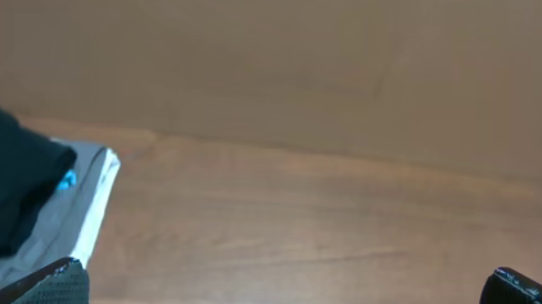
[request] Tell me the distance from the viewpoint to point 209,167. Tell me briefly.
[reply] 0.859 m, roughly.
[request] What's the distance from my viewpoint to point 40,114? Answer in a sentence.
[reply] I'd say 0.840 m.
[request] How far back from the lens is point 424,171? Tell me briefly.
[reply] 1.015 m.
[request] What is the distance between the camera and point 482,99? Answer in a sentence.
[reply] I'd say 0.875 m.
[request] Guess how far point 170,295 is from the lens. Answer in a sentence.
[reply] The camera is 0.657 m from point 170,295.
